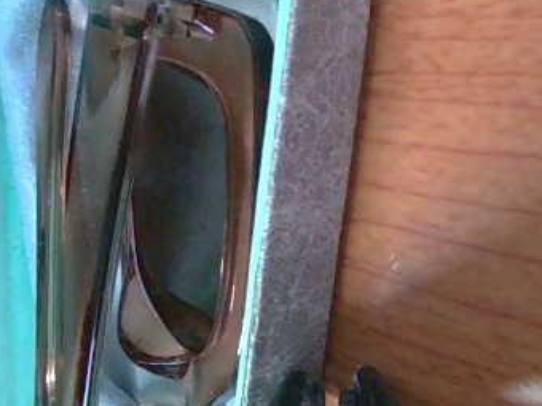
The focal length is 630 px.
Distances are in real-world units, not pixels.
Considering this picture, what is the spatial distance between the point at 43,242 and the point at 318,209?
4.9 cm

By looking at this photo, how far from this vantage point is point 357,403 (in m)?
0.081

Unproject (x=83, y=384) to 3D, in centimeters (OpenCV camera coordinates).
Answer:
(-3.1, 3.0, 10.6)

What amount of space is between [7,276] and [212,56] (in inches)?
2.59

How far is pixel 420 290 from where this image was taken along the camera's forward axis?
3.39 inches

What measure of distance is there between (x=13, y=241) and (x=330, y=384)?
6.6 centimetres

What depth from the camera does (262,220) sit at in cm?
8.2

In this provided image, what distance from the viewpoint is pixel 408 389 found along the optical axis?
91 mm

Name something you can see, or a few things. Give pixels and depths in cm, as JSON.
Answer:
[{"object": "brown sunglasses", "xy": [142, 281], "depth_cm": 10.0}]

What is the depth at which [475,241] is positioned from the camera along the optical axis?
0.257 feet

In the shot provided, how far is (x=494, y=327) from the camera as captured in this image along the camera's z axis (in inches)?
3.10

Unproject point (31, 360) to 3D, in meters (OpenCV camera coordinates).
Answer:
(-0.047, 0.031, 0.127)

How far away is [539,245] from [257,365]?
4.0 centimetres

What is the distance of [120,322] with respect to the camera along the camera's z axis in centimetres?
10.2

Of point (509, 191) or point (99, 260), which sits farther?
point (99, 260)

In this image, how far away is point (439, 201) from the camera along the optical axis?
0.265 feet
